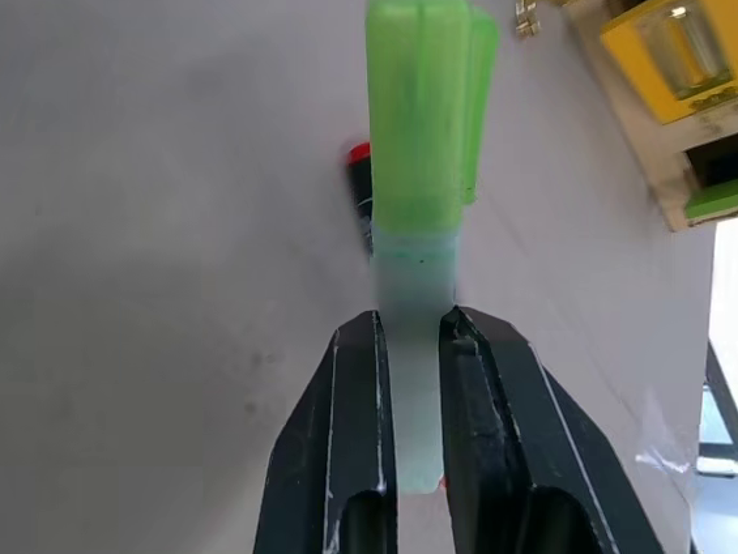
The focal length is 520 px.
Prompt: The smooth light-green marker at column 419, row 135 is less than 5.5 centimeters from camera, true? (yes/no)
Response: No

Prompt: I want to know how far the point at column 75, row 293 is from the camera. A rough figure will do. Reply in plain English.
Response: The camera sees the point at column 75, row 293 at a depth of 11 centimeters.

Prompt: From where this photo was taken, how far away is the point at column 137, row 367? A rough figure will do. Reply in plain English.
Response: Relative to the camera, the point at column 137, row 367 sits at a depth of 11 centimeters.

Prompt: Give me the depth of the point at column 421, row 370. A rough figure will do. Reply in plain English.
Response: From the viewpoint of this photo, the point at column 421, row 370 is 10 centimeters away.

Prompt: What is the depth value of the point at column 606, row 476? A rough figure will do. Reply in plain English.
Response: The point at column 606, row 476 appears at a camera distance of 6 centimeters.

